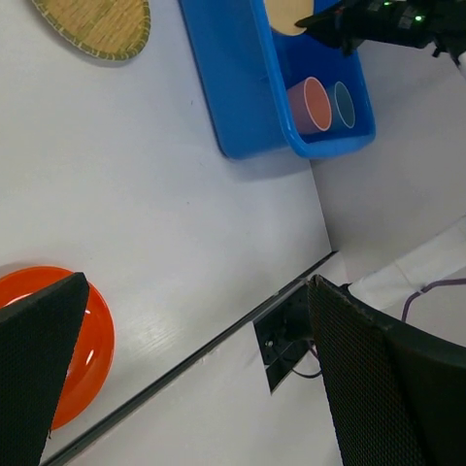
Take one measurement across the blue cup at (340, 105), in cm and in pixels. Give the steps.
Physical size ≈ 8.9 cm
Opposite edges: (339, 81), (342, 128)
Apparent size = sqrt((342 - 339)^2 + (128 - 81)^2) = 47 px
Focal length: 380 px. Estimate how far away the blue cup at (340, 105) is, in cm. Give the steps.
Distance = focal length * physical size / apparent size = 380 * 8.9 / 47 = 72.0 cm
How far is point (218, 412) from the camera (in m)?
0.52
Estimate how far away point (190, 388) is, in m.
0.49
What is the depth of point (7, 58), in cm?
37.7
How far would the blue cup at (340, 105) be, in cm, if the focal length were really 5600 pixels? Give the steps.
Distance = focal length * physical size / apparent size = 5600 * 8.9 / 47 = 1060.4 cm
